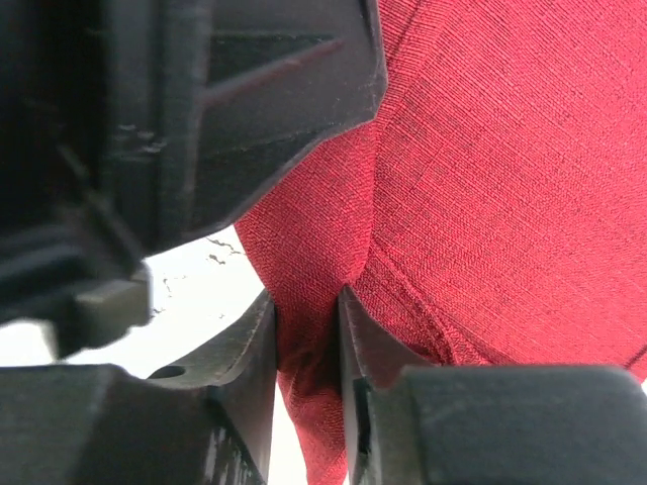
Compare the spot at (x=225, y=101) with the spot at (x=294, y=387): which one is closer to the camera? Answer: spot at (x=225, y=101)
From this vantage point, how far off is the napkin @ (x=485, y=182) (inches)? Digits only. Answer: 5.4
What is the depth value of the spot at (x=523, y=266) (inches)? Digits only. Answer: 5.9
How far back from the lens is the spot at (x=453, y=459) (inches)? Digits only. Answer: 1.2
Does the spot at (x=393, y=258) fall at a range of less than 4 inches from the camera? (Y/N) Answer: N
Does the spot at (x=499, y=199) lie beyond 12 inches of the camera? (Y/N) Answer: N
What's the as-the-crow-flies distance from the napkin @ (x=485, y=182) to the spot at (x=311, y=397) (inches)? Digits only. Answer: 3.8
